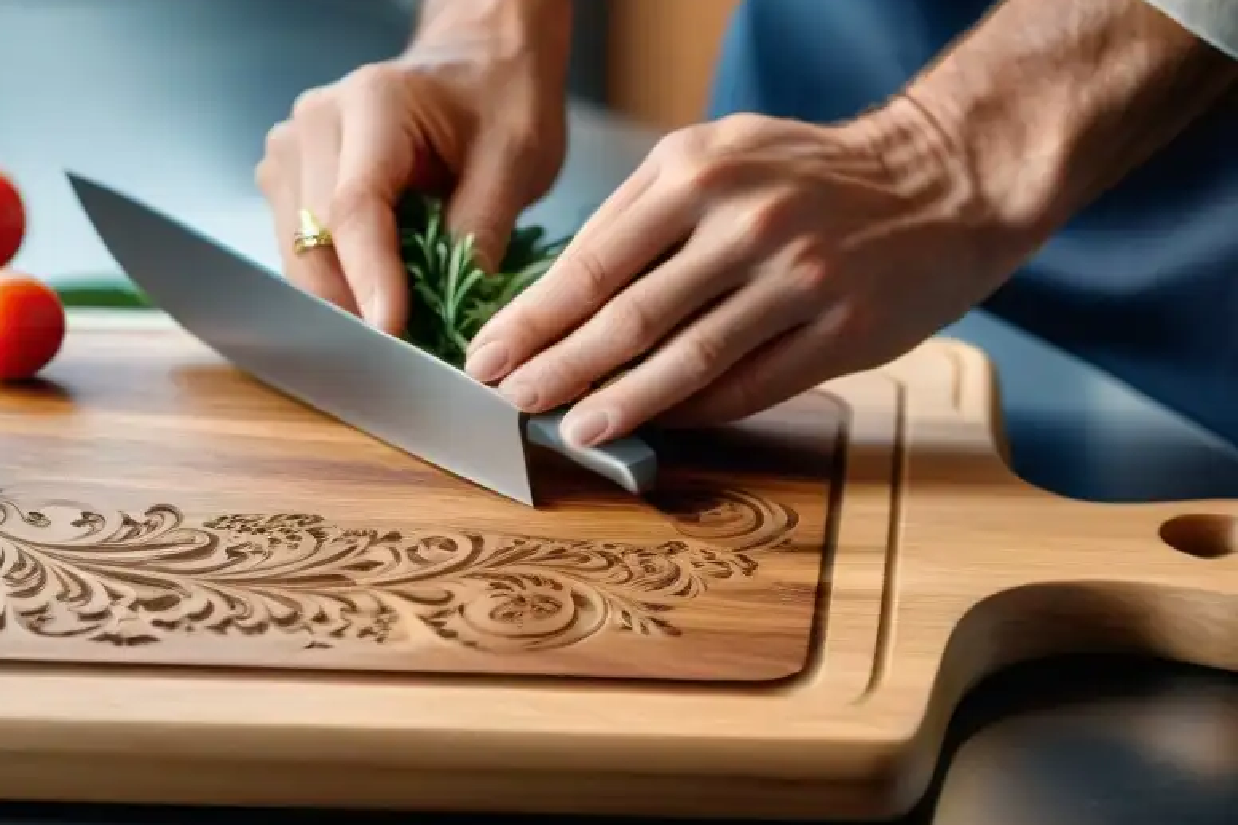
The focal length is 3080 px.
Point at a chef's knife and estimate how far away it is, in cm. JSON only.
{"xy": [339, 356], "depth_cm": 106.5}
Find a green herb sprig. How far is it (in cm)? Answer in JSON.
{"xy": [461, 278], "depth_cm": 105.9}
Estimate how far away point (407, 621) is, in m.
0.92
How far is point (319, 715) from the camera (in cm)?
86.9
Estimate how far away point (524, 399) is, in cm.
100.1
